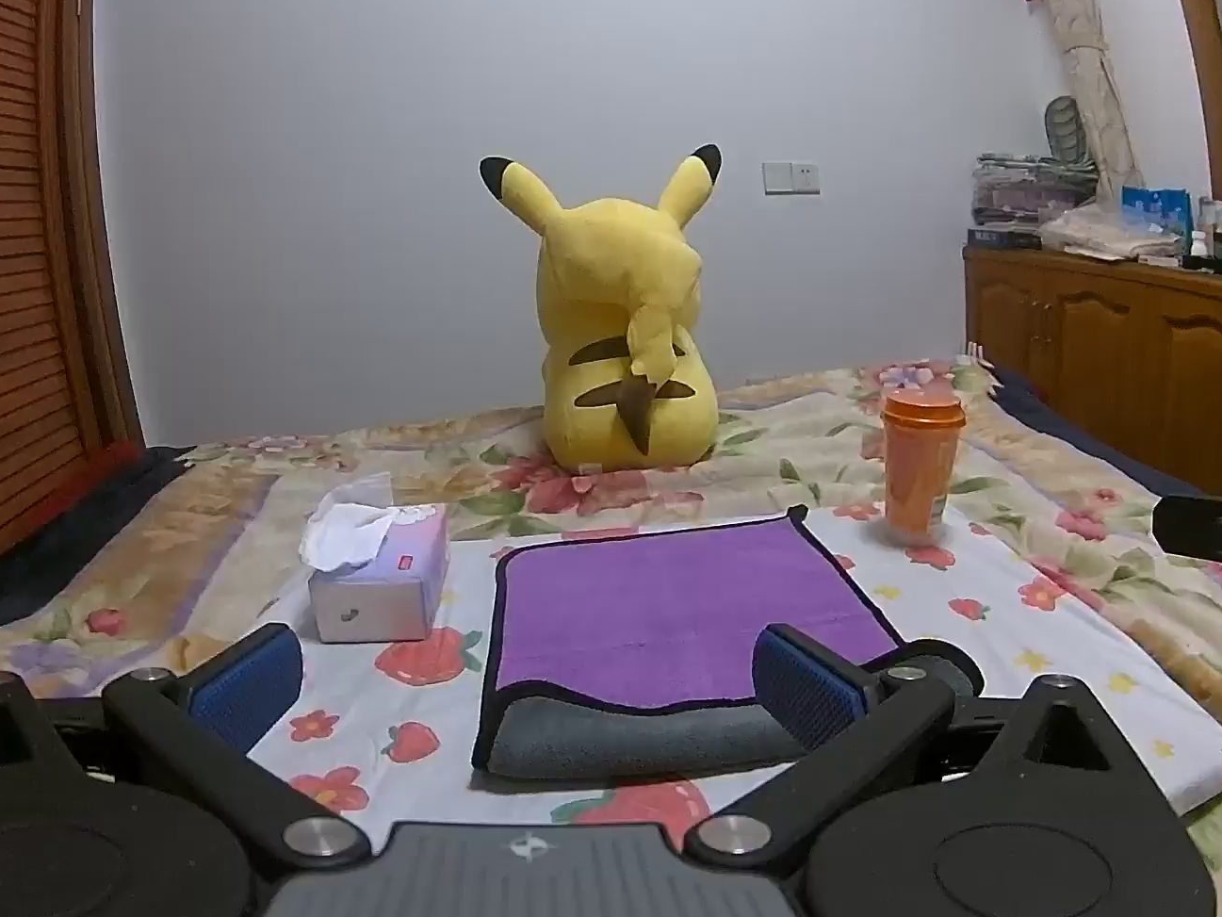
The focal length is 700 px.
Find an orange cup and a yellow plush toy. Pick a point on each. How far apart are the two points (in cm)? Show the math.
Orange cup: pixel (920, 421), depth ≈ 54.3 cm
Yellow plush toy: pixel (617, 268), depth ≈ 82.0 cm
Difference in the image plane ≈ 31.0 cm
Depth difference = 82.0 - 54.3 = 27.7 cm
Total distance = √(difference in the image plane² + depth difference²) = √(31.0² + 27.7²) = 41.6 cm
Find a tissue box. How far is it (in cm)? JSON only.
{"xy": [382, 599], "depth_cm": 51.5}
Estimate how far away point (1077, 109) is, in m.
1.43
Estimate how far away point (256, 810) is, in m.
0.06
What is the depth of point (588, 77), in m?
1.67
